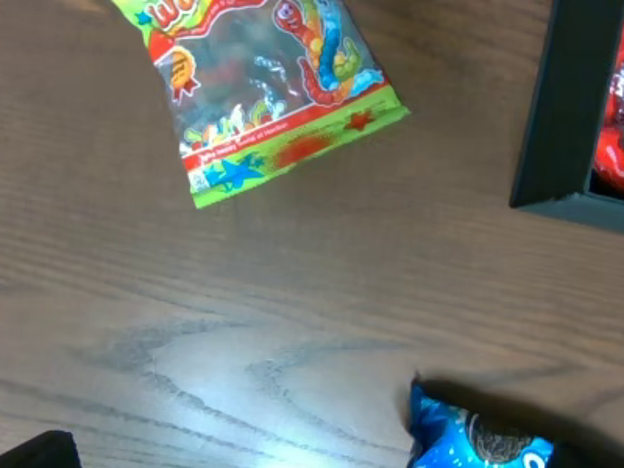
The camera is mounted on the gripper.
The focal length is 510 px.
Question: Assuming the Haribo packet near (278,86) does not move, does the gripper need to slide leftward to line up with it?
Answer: Yes

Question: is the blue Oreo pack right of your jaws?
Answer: Yes

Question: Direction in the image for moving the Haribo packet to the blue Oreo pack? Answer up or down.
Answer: down

